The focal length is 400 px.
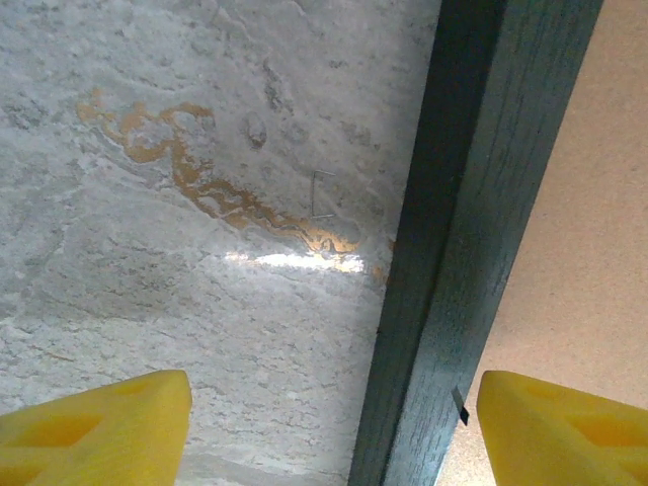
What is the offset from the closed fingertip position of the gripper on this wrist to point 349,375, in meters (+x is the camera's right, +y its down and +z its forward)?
(0.005, 0.008, 0.036)

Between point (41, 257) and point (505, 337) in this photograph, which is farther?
point (505, 337)

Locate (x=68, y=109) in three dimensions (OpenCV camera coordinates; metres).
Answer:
(-0.055, -0.028, 0.083)

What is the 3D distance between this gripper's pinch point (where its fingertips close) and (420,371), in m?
0.022

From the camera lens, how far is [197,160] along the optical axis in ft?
0.300

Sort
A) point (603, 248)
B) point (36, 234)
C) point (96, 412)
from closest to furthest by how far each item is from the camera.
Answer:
point (96, 412) → point (36, 234) → point (603, 248)

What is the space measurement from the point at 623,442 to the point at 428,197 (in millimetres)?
56

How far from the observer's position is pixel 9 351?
106 millimetres

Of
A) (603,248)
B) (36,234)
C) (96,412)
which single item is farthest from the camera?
(603,248)

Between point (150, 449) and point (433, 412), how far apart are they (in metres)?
0.069

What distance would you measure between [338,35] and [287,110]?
0.76 inches

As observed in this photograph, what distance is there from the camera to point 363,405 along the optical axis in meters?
0.133

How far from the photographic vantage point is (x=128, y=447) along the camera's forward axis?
0.067 meters

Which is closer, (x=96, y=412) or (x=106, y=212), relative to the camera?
(x=96, y=412)

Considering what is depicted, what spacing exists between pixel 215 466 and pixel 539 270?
12.6cm

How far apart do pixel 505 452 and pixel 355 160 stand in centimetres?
7.1

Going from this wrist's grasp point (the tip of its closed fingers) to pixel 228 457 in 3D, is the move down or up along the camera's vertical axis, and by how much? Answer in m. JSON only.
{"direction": "down", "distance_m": 0.039}

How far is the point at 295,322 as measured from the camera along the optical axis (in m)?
0.116

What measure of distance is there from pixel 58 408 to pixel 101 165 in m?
0.051

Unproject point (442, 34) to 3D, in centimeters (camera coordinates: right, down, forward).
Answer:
(2.4, -4.4, 8.3)

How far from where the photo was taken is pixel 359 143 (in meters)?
0.095

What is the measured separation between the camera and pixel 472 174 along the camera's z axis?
78 mm

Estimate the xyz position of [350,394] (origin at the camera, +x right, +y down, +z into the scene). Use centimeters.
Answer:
(0.7, 5.0, 13.3)

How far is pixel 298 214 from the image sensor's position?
3.99 inches

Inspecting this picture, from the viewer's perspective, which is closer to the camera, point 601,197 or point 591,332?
point 601,197

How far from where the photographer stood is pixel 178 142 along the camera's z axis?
3.51 inches

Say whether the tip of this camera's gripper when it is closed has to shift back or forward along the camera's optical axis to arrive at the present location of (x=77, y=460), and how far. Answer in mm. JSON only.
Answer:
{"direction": "back", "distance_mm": 36}
